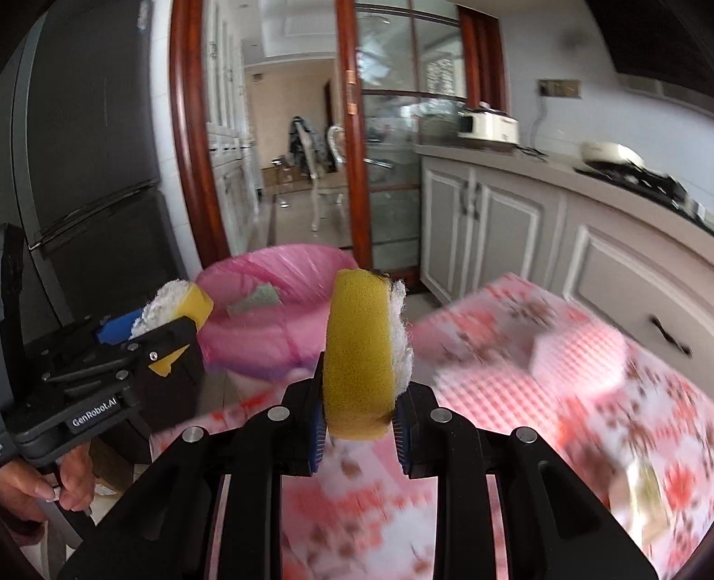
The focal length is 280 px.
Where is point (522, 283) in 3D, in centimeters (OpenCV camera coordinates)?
(29.7, -1.2, 44.2)

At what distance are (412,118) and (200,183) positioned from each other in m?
1.05

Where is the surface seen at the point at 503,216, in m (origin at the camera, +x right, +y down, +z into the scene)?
(0.438, -0.222, 0.737)

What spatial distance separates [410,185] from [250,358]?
131.4cm

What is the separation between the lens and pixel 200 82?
2.740ft

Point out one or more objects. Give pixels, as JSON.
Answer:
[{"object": "dark fridge", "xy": [92, 151]}]

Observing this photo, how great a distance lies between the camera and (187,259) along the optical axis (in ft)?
3.62

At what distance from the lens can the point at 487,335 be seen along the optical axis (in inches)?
13.46

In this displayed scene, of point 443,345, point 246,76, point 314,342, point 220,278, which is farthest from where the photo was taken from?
point 246,76

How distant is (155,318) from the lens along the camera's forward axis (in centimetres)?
15.7

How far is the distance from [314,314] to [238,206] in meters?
2.07

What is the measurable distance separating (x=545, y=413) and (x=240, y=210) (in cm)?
233.4

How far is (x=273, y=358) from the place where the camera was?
0.29 meters

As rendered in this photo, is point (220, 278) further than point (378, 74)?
No

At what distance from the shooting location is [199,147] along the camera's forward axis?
3.152 feet

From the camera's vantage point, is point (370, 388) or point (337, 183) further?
point (337, 183)

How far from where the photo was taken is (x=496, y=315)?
37.6 centimetres

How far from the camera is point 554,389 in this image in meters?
0.25
